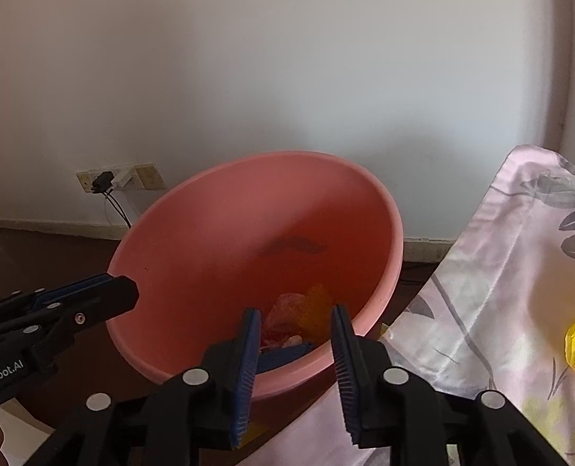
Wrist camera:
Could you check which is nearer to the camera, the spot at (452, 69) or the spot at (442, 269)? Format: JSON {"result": "spot at (442, 269)"}
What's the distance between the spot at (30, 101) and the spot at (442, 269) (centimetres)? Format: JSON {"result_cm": 128.7}
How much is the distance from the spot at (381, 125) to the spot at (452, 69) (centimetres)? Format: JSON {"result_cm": 18.2}
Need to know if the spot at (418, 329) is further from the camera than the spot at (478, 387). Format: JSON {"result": true}
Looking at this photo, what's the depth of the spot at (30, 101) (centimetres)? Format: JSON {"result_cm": 81.9}
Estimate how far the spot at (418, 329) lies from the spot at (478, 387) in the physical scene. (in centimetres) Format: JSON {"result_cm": 5.0}
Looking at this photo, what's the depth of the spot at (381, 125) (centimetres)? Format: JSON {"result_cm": 59.4}
